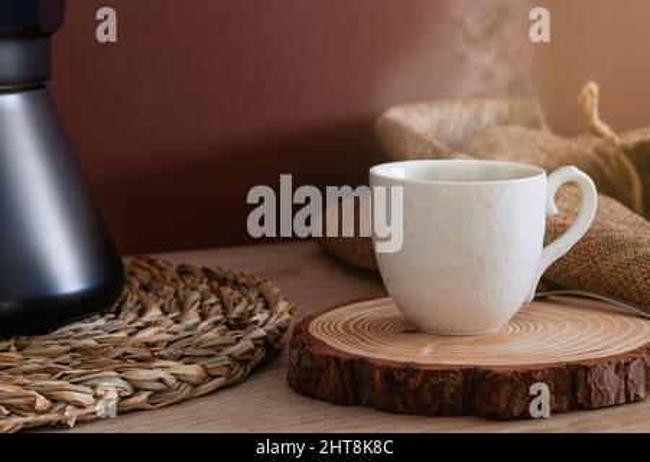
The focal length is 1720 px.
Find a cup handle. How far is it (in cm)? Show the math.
Location: (578, 223)
Edges: (529, 302), (582, 172)
Apparent size = sqrt((582 - 529)**2 + (302 - 172)**2) = 140 px
Real size ~ 6.5 cm
Distance from the camera = focal length * real size / apparent size = 1720 * 6.5 / 140 = 79.9 cm
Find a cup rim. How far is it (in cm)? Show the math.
Location: (514, 165)
Edges: (370, 171), (546, 172)
Apparent size = sqrt((546 - 370)**2 + (172 - 171)**2) = 176 px
Real size ~ 8.0 cm
Distance from the camera = focal length * real size / apparent size = 1720 * 8.0 / 176 = 78.2 cm
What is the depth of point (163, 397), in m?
0.751
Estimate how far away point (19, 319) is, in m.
0.787
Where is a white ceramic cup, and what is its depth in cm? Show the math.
Location: (474, 238)
Edges: (390, 293), (581, 172)
Apparent size = sqrt((581 - 390)**2 + (293 - 172)**2) = 226 px
Real size ~ 10.0 cm
Distance from the camera = focal length * real size / apparent size = 1720 * 10.0 / 226 = 76.1 cm
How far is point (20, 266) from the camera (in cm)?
78.6
